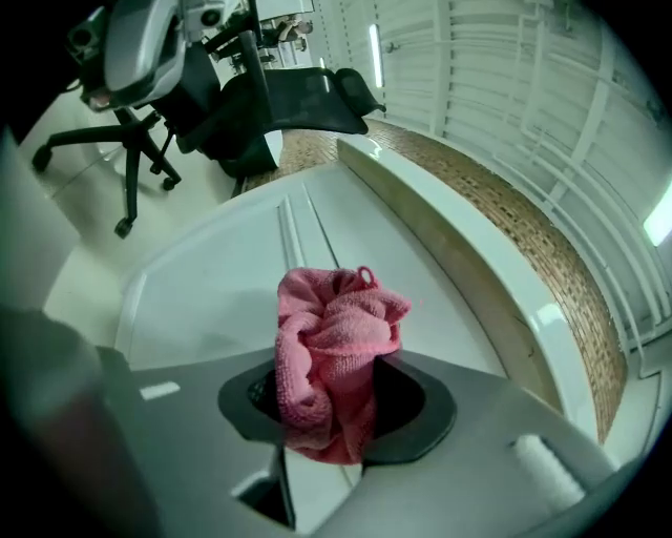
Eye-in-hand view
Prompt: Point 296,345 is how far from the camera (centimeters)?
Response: 7.4 centimeters.

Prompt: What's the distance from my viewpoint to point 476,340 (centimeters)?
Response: 9.7 centimeters.

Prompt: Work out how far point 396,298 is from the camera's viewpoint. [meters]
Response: 0.091 meters.

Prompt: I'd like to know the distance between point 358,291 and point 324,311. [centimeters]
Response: 2.4 centimeters.

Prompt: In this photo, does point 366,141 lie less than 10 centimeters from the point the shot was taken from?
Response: No.

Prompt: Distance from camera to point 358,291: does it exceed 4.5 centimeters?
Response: Yes.

